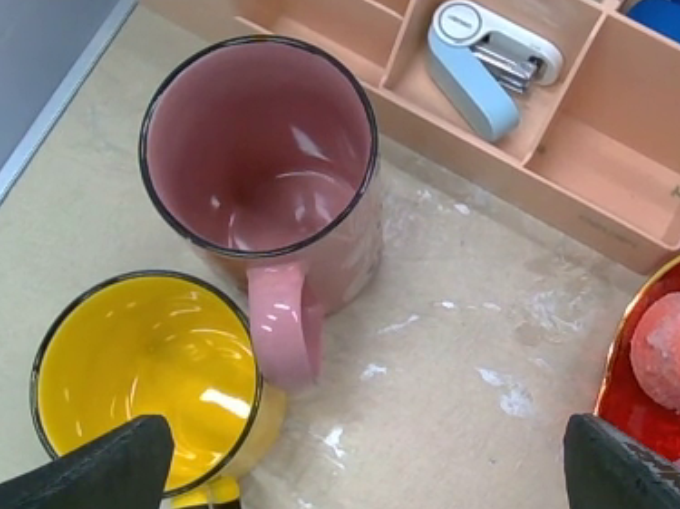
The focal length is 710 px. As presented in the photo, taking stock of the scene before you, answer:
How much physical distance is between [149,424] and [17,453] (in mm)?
253

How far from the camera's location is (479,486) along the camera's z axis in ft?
1.08

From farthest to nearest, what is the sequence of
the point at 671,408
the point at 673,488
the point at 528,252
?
1. the point at 528,252
2. the point at 671,408
3. the point at 673,488

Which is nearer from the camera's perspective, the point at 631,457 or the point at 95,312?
the point at 631,457

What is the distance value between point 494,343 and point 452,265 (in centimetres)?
4.6

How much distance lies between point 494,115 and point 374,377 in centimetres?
14.0

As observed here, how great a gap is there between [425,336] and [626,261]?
111 mm

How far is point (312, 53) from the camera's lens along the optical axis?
10.77 inches

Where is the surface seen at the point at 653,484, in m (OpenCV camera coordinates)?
(0.045, 0.033, 0.095)

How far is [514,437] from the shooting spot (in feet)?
1.10

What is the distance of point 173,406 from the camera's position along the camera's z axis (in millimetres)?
346

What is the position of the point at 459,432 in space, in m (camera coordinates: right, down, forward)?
(0.059, 0.088, 0.339)

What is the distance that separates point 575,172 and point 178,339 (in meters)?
0.22

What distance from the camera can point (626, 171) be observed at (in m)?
0.37

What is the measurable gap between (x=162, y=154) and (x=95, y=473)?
0.18m

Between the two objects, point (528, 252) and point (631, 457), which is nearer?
point (631, 457)

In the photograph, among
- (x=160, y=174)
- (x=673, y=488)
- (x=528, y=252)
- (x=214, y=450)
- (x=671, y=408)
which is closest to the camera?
(x=673, y=488)

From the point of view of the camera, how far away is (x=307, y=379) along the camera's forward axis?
0.26 meters

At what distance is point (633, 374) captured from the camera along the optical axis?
12.43 inches

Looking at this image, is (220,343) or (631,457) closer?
(631,457)

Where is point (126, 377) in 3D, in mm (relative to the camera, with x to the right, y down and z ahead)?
(-99, 58, 334)

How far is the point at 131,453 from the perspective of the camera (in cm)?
12.8

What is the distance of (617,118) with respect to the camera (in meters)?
0.36
